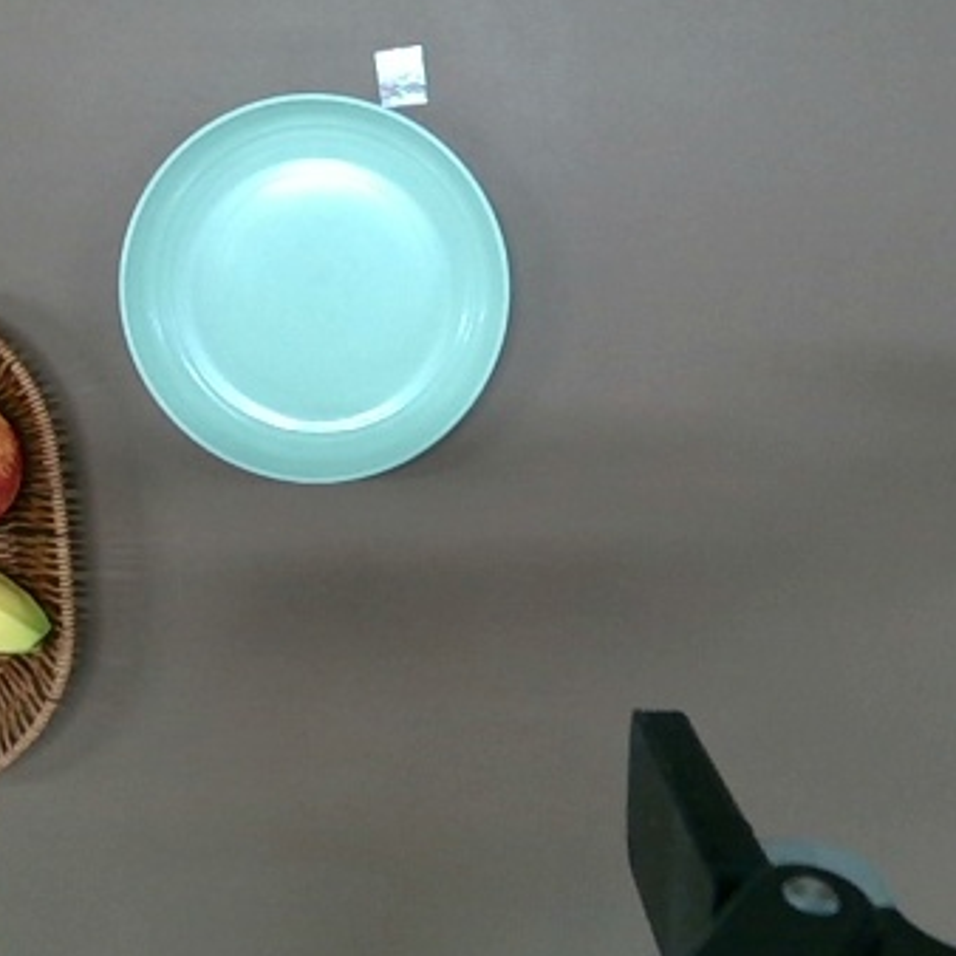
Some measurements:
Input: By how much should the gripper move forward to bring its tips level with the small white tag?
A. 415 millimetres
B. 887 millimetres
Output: A
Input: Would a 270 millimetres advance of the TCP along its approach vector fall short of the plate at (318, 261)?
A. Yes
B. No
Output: A
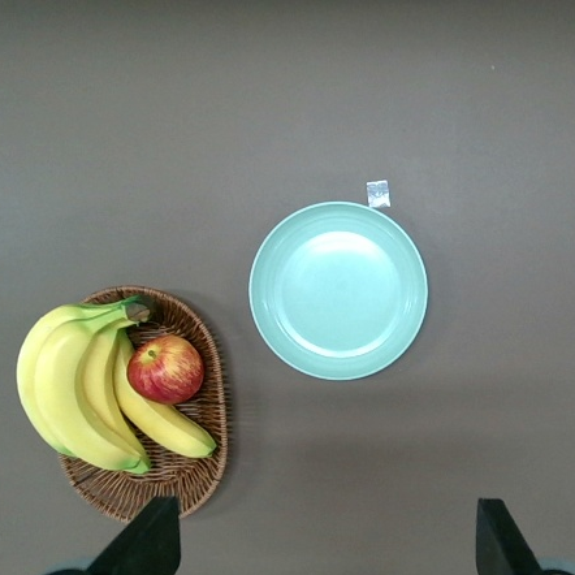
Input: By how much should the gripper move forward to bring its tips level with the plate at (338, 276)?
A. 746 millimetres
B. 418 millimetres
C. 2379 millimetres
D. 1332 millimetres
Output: B
